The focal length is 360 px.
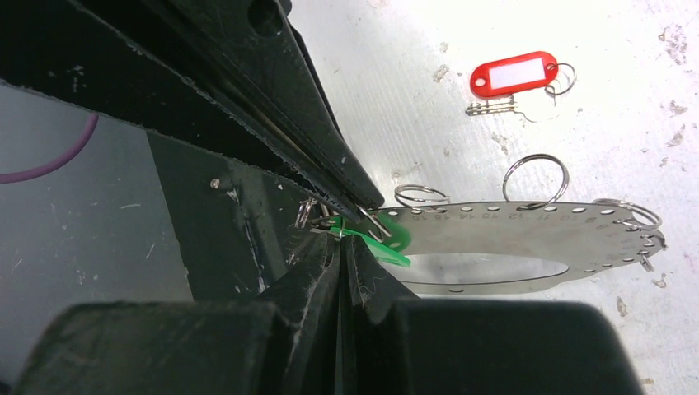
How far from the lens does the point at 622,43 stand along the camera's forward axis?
0.20 m

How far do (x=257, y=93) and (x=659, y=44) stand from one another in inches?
8.93

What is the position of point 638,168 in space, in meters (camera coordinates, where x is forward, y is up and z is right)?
(0.198, 0.016, 0.163)

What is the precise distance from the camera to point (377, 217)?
0.548ft

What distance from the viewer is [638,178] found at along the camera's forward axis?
0.649 ft

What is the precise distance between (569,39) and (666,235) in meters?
0.12

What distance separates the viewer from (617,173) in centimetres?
20.1

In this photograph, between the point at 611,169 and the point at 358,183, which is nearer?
the point at 358,183

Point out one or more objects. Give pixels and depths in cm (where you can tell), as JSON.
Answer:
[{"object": "green-tagged key", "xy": [384, 251]}, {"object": "red-tagged key", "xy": [513, 74], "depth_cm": 21.7}, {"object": "bench", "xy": [429, 82], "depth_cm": 23.5}, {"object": "keyring", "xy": [537, 180]}]

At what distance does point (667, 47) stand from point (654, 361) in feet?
0.57

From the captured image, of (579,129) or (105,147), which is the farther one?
(105,147)

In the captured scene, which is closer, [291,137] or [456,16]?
[291,137]

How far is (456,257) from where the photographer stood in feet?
0.76

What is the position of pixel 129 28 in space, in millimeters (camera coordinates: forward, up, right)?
(71, 34, -43)

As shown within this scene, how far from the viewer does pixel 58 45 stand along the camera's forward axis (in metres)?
0.06

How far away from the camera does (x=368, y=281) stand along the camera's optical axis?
0.09 meters

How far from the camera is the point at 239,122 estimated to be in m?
0.09

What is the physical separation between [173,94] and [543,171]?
0.676 feet
